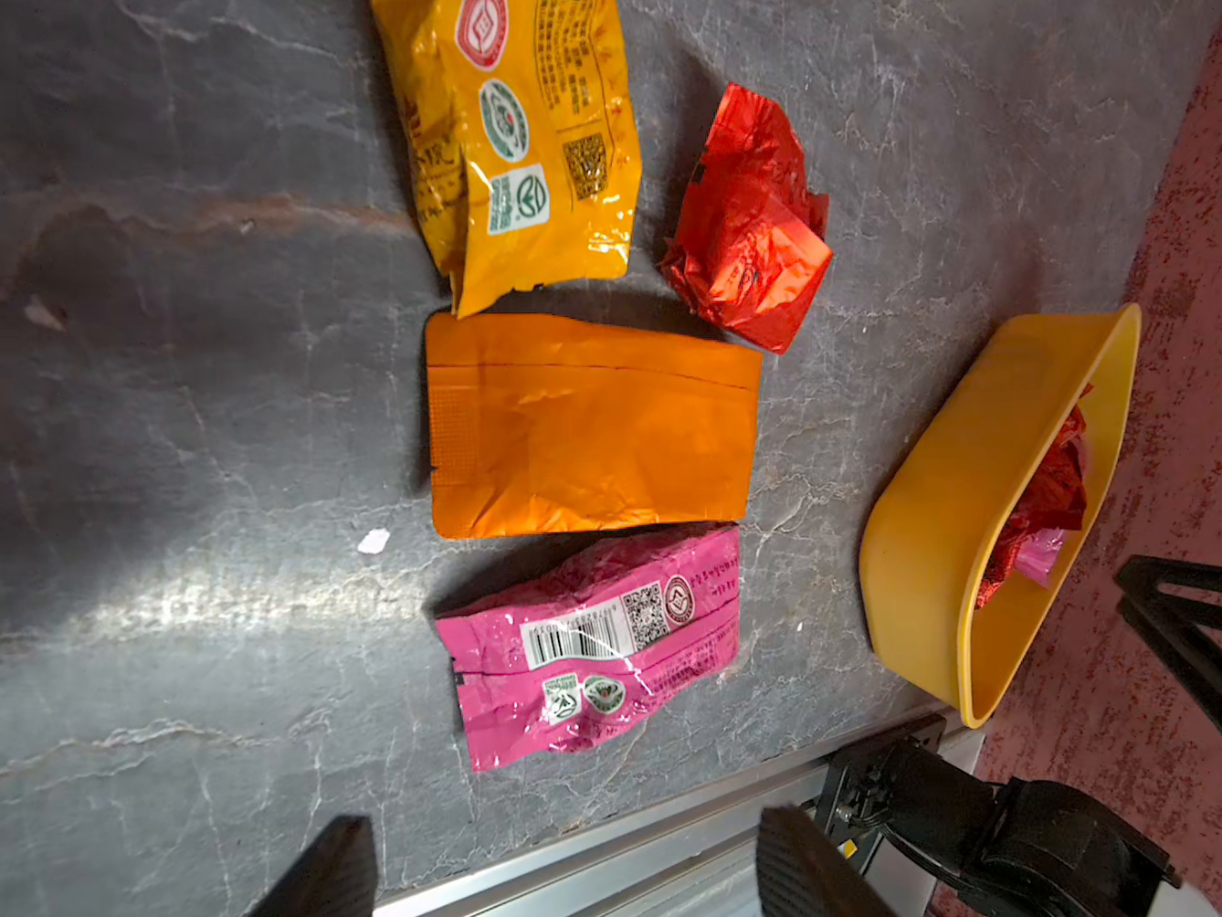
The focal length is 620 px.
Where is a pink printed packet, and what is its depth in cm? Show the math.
Location: (577, 650)
Edge pixels: (461, 709), (737, 575)
Apparent size = sqrt((737 - 461)^2 + (709 - 575)^2) = 307 px
True size ≈ 10.2 cm
Distance from the camera = focal length * true size / apparent size = 620 * 10.2 / 307 = 20.6 cm
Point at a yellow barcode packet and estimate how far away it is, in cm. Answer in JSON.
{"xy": [498, 23], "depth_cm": 12.5}
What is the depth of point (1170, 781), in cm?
58.3
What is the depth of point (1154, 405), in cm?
61.2
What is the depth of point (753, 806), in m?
0.351
